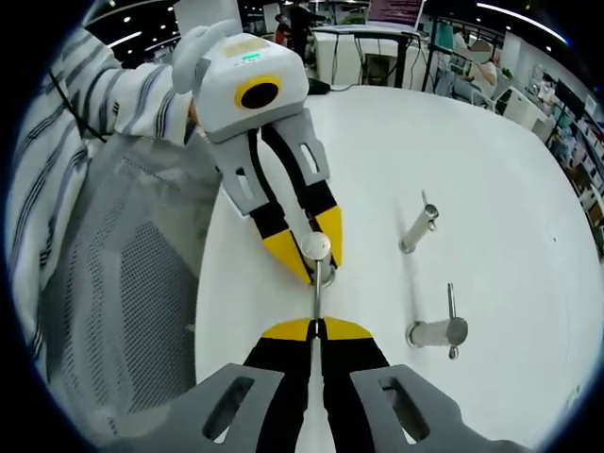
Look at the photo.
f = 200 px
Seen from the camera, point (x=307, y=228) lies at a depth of 20.7 centimeters.
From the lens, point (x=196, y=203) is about 23.8 centimeters away.
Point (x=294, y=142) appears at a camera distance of 13.9 centimeters.
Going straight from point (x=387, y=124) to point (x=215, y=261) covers 34.2 centimeters.
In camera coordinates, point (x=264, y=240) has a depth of 13.7 centimeters.
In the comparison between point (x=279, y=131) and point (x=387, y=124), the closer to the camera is point (x=279, y=131).
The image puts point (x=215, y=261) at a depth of 19.5 centimeters.
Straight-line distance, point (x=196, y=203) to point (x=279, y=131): 17.0 centimeters.
